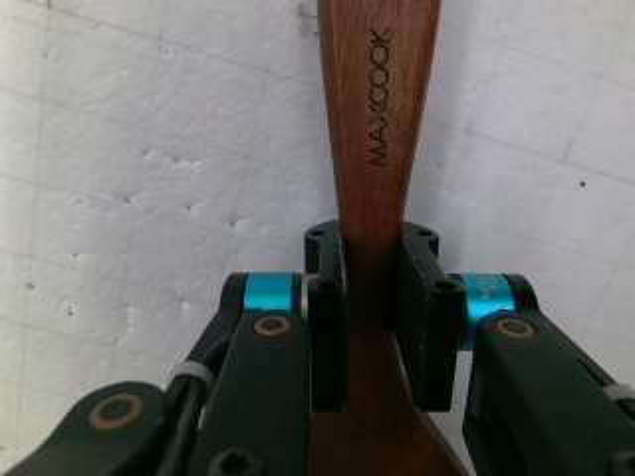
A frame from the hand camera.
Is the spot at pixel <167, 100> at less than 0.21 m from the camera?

yes

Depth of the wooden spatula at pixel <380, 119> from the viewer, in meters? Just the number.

0.074

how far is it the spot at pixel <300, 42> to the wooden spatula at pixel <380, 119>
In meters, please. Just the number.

0.032

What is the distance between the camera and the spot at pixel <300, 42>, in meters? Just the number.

0.092

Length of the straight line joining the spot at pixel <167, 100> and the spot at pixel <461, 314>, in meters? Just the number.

0.076

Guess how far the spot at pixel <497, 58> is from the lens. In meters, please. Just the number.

0.093

